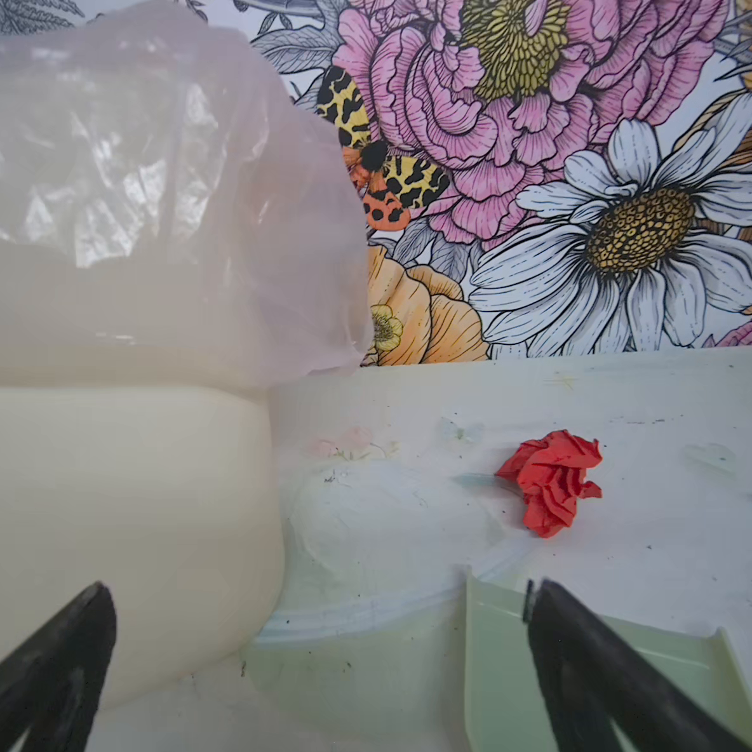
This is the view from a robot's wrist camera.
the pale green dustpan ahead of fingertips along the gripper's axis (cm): 6
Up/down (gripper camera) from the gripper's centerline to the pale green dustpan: down
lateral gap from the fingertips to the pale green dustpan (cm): right by 9
